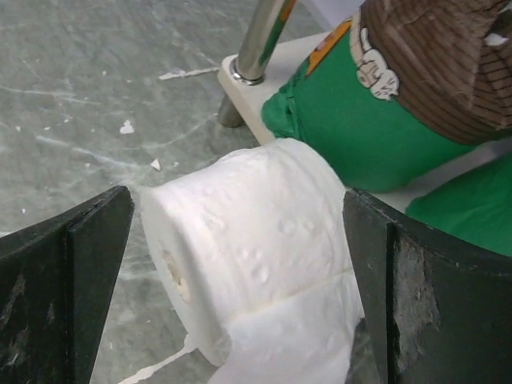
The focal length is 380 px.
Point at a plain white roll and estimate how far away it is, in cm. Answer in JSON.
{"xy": [246, 236], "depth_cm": 19.3}
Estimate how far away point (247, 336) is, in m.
0.180
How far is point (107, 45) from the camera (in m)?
0.366
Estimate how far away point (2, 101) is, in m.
0.308
